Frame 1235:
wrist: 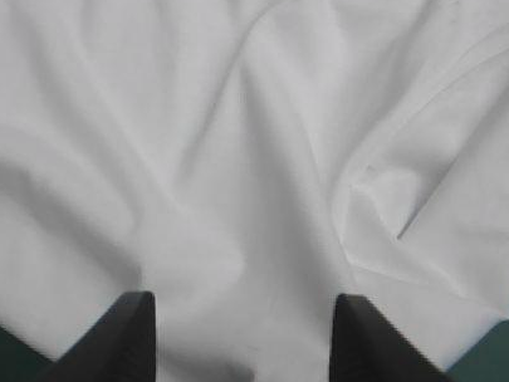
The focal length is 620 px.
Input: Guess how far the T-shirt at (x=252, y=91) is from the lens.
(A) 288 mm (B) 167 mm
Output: A
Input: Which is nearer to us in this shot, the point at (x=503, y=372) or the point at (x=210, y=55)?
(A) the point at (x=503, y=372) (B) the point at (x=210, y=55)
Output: A
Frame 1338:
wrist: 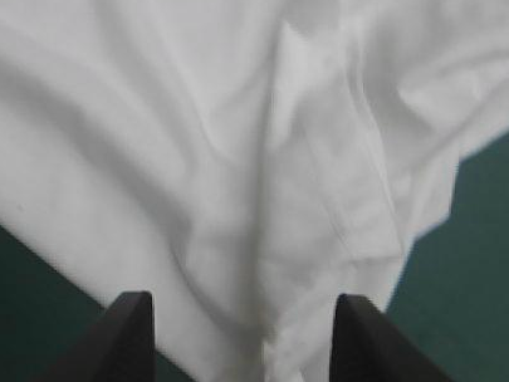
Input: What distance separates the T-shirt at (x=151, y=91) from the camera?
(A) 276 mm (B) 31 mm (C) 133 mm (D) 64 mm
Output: A
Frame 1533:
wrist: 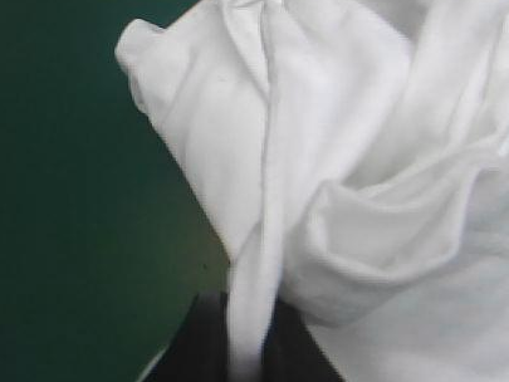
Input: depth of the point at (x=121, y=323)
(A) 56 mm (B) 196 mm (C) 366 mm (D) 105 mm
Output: C
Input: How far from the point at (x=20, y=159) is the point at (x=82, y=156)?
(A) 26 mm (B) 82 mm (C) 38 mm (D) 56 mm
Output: D
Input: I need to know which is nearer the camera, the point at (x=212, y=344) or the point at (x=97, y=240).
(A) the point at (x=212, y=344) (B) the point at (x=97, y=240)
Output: A
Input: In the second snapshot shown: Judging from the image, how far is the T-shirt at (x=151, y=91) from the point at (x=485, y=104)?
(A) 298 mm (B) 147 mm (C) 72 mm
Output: B
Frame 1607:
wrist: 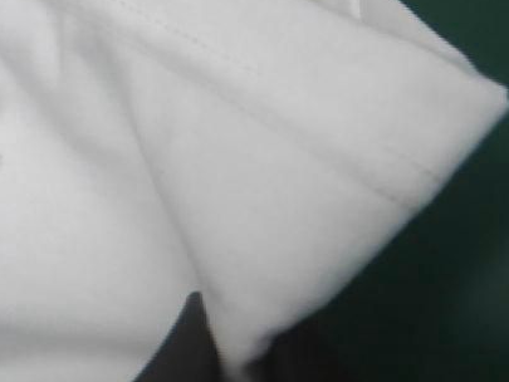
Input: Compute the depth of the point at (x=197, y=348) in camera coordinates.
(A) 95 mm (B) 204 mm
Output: A
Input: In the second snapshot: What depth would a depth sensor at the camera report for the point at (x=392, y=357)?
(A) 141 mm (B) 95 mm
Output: B
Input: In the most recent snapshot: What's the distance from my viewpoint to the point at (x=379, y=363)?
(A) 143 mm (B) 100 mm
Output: A
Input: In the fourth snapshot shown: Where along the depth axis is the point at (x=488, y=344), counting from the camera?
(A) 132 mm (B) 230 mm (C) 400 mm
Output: A
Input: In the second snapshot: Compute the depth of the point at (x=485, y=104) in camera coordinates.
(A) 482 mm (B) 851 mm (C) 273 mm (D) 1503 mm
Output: C
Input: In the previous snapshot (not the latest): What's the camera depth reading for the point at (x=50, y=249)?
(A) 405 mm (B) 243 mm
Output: A
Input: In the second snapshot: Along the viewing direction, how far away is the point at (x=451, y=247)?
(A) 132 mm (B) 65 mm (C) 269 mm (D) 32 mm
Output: C
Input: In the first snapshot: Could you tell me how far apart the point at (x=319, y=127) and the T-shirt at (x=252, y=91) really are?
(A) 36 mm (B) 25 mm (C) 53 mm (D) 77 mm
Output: A
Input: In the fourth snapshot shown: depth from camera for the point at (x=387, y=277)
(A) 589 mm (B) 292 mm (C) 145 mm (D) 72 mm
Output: C
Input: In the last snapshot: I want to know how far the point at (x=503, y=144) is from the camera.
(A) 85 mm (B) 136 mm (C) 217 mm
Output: B
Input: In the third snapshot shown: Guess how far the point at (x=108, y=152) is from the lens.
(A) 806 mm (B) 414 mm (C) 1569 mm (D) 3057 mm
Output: B
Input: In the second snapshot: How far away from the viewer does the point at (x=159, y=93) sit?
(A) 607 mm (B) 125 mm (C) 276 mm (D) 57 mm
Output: C
